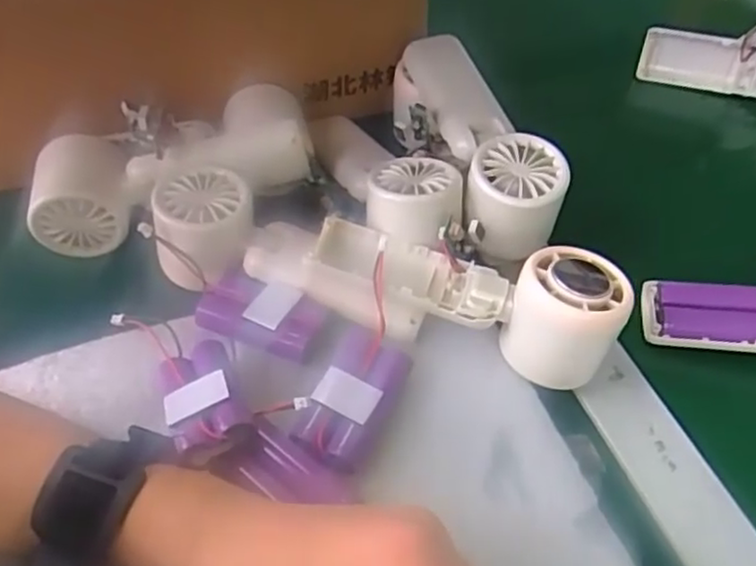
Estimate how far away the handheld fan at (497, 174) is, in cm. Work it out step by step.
Edge pixels: (406, 46), (548, 241)
Actual size ~ 15.1 cm
Size in pixels = sqrt((548 - 406)**2 + (241 - 46)**2) = 241 px
Focal length ~ 690 px
Distance = focal length * actual size / size in pixels = 690 * 15.1 / 241 = 43.2 cm
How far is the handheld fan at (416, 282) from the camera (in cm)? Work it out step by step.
Edge pixels: (266, 225), (616, 338)
Actual size ~ 19.6 cm
Size in pixels = sqrt((616 - 266)**2 + (338 - 225)**2) = 368 px
Distance = focal length * actual size / size in pixels = 690 * 19.6 / 368 = 36.8 cm
